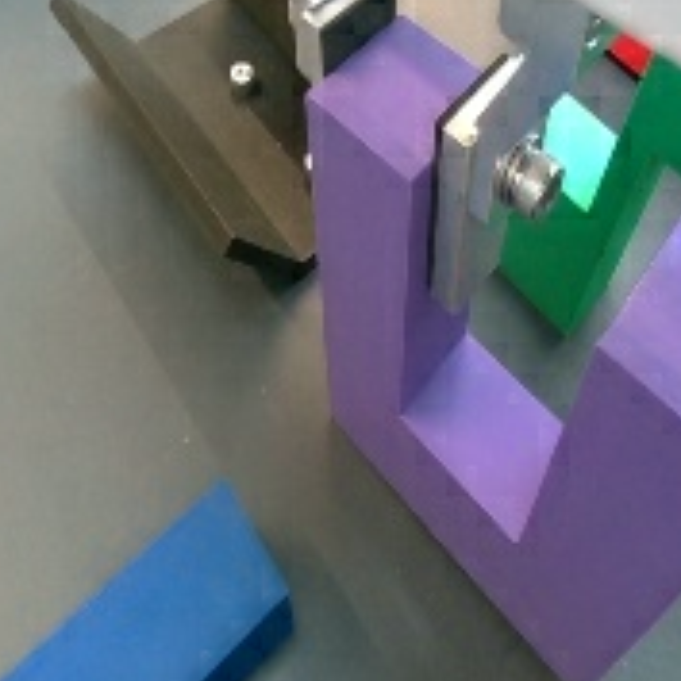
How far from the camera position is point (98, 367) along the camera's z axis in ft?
0.70

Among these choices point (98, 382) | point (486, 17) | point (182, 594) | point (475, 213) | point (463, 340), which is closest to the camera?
point (475, 213)

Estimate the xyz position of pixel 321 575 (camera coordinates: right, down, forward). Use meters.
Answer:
(-0.006, 0.054, 0.185)

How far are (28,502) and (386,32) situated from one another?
0.501 ft

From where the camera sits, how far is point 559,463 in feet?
0.41

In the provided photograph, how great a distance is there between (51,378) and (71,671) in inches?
3.51

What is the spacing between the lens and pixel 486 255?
0.14m

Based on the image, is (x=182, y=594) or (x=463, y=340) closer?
(x=182, y=594)

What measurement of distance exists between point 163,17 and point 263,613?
8.96 inches

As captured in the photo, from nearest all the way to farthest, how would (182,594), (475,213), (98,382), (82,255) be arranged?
(475,213) → (182,594) → (98,382) → (82,255)

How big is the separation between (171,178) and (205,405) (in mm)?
58

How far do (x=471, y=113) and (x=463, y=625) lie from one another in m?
0.12

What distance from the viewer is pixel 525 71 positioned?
109mm

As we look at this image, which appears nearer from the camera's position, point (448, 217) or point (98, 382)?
point (448, 217)

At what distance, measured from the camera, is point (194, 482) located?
19.7cm

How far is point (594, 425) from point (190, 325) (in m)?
0.15

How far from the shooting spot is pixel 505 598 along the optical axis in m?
0.17

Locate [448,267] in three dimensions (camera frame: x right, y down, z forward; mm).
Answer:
(24, -12, 135)

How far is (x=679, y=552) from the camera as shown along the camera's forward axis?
0.10m

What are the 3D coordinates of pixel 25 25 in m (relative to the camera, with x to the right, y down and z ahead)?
(-0.147, -0.111, 0.286)

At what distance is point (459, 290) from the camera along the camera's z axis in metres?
0.14

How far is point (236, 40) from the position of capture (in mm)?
275

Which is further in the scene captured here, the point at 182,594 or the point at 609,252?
the point at 609,252
